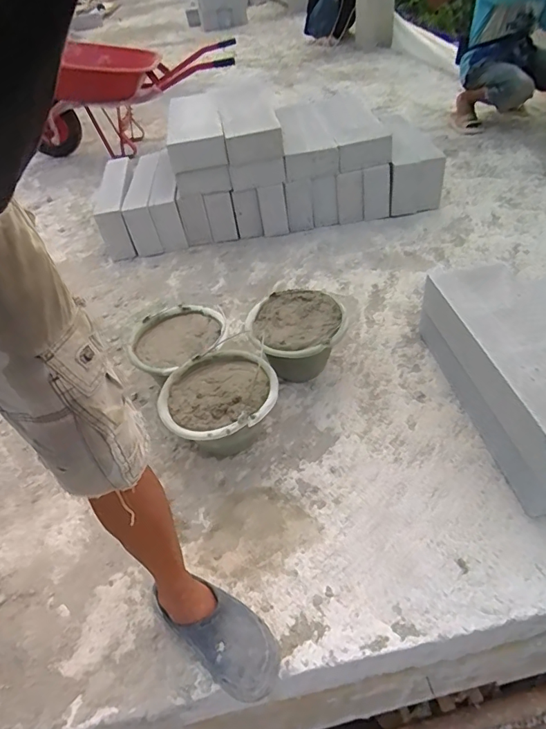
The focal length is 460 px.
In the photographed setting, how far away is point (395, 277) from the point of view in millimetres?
1510

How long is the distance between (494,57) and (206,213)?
1.53m

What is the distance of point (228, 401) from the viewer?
1.01 meters

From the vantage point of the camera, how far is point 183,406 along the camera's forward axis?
1011 mm

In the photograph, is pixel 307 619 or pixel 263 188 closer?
pixel 307 619

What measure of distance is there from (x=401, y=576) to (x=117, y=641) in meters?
0.53

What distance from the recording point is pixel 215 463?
3.538 ft

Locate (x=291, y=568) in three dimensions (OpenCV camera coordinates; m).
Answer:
(0.035, 0.393, 0.896)

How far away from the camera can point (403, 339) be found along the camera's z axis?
1.30m

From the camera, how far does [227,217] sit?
5.709 feet

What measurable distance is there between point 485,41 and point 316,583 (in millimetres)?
2412

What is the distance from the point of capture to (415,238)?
168.6 cm

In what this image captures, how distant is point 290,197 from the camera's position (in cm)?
174.1

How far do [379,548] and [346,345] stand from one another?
1.885 ft

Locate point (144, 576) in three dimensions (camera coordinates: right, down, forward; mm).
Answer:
(-252, 417, 912)

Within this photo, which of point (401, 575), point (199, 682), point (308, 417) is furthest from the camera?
point (308, 417)

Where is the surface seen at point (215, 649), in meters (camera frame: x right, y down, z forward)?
(-0.092, 0.462, 0.752)

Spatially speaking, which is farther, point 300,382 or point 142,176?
point 142,176

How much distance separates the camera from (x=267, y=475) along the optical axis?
1045mm

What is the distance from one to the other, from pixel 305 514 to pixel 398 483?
21.0 centimetres

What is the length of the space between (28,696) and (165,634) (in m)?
0.24

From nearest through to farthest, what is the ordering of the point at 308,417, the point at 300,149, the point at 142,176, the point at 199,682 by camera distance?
1. the point at 199,682
2. the point at 308,417
3. the point at 300,149
4. the point at 142,176
